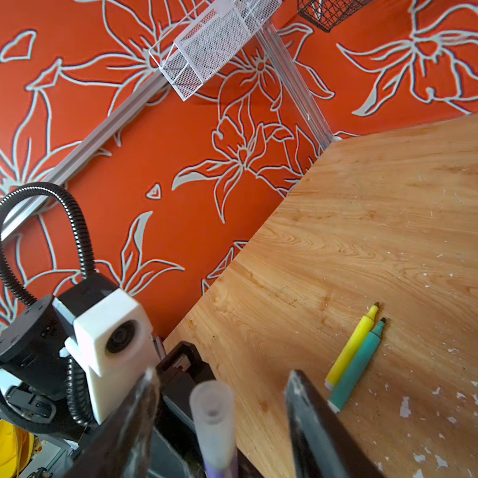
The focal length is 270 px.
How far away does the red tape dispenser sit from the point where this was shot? I don't see a red tape dispenser.
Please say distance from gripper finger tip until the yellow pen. 11.9 in
